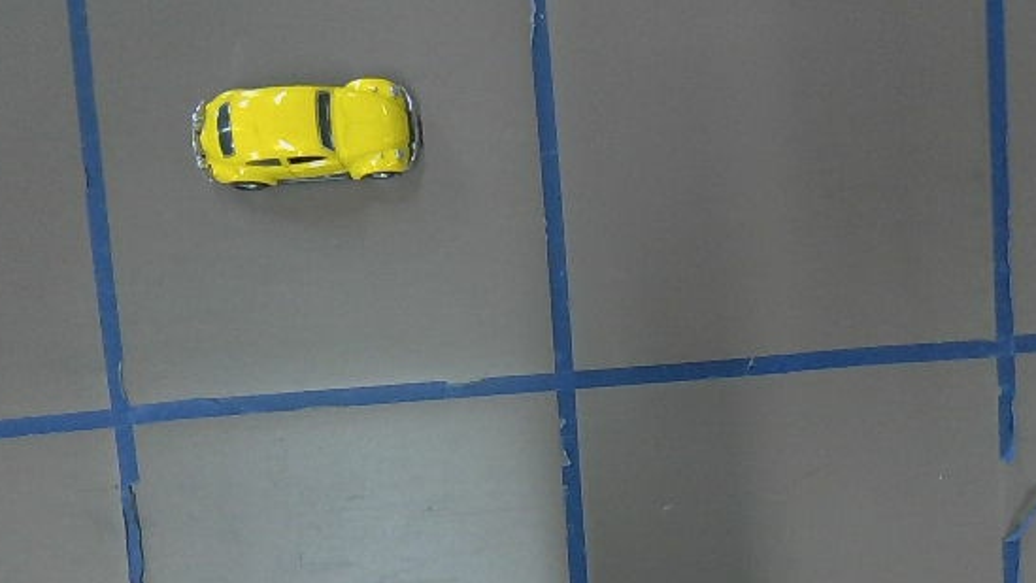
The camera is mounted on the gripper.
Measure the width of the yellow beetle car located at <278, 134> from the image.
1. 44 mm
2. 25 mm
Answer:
1
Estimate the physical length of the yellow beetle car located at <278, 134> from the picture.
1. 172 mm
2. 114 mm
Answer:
2
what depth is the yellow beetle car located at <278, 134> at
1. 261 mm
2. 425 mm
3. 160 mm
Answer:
2
